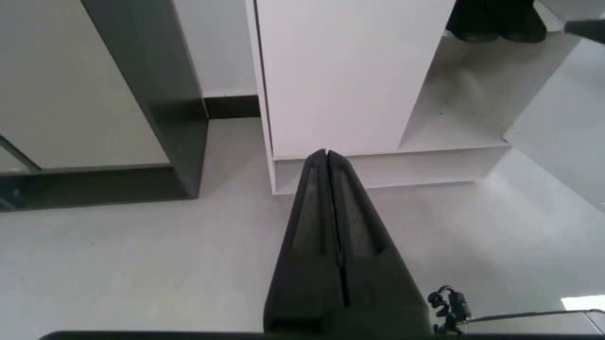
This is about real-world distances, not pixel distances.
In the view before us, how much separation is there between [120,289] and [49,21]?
1.401 ft

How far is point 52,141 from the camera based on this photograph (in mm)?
480

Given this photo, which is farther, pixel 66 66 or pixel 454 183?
pixel 454 183

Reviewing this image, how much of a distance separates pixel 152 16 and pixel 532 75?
0.61 m

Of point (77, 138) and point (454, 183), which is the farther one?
point (454, 183)

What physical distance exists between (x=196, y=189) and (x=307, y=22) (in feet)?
1.35

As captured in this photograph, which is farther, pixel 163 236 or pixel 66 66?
pixel 163 236

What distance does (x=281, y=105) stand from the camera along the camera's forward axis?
0.46m

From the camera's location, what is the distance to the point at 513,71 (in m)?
0.54

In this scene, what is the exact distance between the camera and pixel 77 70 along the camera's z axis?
0.39 m

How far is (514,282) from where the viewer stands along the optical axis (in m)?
0.56

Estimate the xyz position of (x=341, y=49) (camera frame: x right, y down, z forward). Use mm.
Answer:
(51, -161, 396)

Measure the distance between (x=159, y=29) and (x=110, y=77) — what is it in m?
0.15

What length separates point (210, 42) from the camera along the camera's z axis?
2.109ft

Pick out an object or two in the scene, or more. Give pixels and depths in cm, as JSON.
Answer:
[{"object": "floor", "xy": [189, 256], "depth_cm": 57.9}]

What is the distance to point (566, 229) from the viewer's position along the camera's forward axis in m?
0.62

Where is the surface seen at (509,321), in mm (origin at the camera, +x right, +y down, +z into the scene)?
(347, 246, 511)

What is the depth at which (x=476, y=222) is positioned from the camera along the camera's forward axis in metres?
0.63
